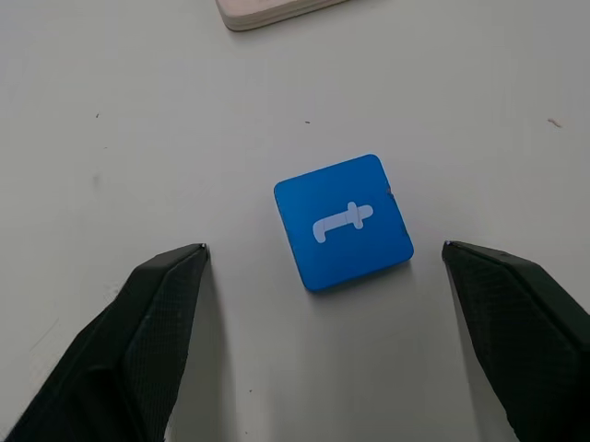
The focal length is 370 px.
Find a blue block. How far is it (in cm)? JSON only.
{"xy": [345, 227], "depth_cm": 10.0}
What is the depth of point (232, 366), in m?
0.10
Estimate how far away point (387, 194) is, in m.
0.10
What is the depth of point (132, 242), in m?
0.11
